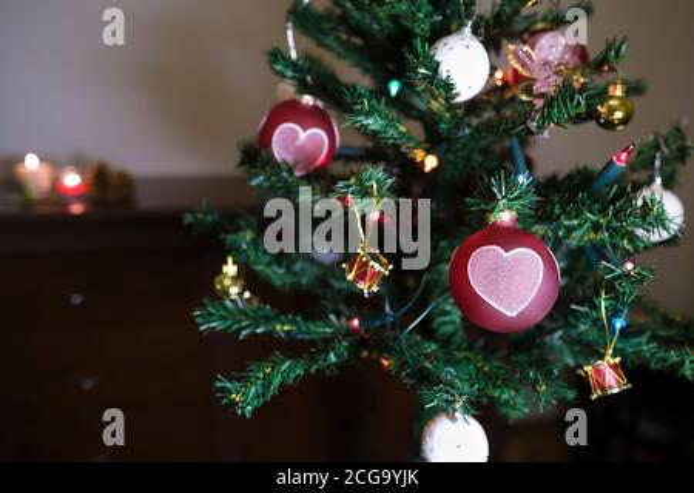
Input: For my depth test, please say which of the lit candle at x=34, y=176 and the green pine branch at x=261, y=322 is the farther object.
a. the green pine branch
b. the lit candle
Output: b. the lit candle
Input: What distance is the small red bauble at x=505, y=278 from the camera at?
a. 40.3 cm
b. 74.0 cm
Output: a. 40.3 cm
Input: Estimate the real-world distance between the small red bauble at x=505, y=278 and the lit candle at x=34, y=176.
a. 53.7 cm
b. 107.6 cm
c. 76.0 cm
d. 152.2 cm
Output: a. 53.7 cm
Input: Depth of pixel x=679, y=413 from the viewer?
a. 159.5 cm
b. 83.2 cm
Output: b. 83.2 cm
